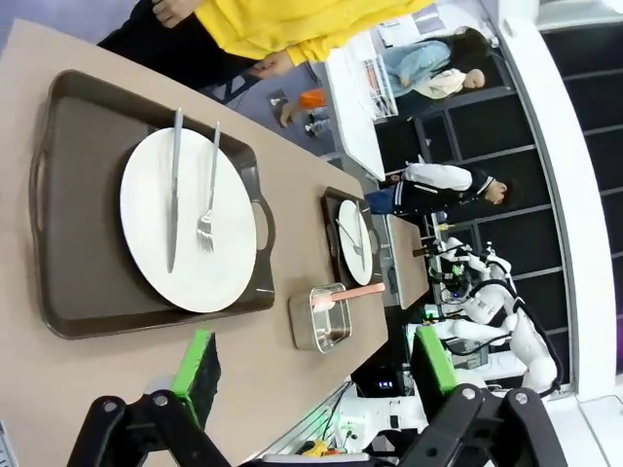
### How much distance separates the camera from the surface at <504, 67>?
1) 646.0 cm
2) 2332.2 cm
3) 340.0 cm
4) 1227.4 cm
3

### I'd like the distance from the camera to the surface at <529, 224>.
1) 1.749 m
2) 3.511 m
2

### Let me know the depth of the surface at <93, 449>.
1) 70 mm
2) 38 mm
1

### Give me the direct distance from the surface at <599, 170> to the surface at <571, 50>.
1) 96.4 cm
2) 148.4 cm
2

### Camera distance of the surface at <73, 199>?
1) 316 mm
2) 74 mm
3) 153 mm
1

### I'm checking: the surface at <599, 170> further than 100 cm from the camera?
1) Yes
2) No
1

